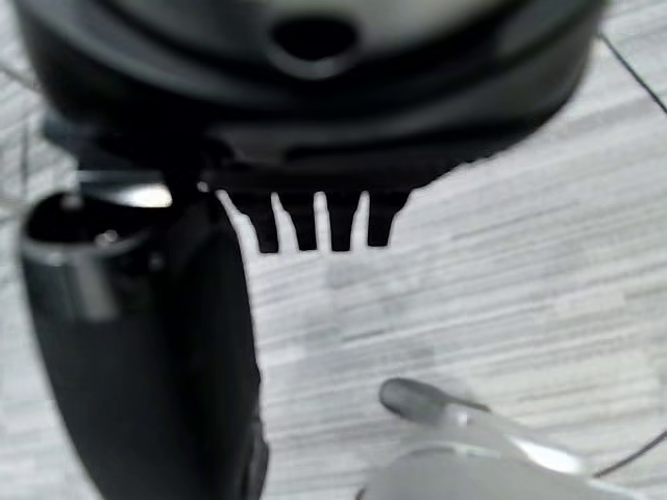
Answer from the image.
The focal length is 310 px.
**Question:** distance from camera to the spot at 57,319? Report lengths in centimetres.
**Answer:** Roughly 6.5 cm

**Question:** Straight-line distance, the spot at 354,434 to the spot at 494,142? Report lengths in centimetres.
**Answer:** Roughly 64.3 cm

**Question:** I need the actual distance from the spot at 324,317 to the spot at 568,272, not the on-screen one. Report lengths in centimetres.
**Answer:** Roughly 44.6 cm

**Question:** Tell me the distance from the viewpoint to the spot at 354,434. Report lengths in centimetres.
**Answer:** Roughly 59.8 cm

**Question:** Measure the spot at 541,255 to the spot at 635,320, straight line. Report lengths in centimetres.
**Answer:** Roughly 16.9 cm

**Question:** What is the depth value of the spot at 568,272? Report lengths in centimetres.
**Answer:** Roughly 54.0 cm

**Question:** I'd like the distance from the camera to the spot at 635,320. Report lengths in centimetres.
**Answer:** Roughly 50.6 cm

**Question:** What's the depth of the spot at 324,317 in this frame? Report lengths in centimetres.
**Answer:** Roughly 65.1 cm

